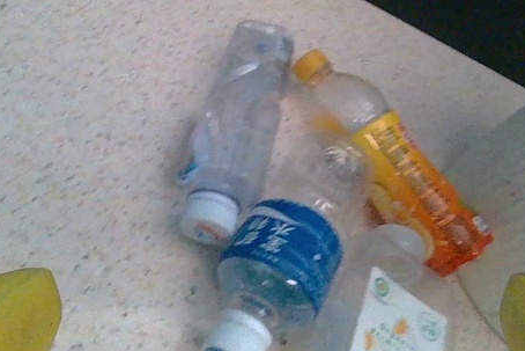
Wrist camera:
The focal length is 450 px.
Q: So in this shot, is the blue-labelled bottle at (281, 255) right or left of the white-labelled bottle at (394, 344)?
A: left
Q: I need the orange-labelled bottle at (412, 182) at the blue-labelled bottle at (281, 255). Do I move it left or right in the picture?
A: left
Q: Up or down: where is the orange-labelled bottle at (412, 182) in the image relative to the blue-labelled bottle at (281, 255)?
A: up
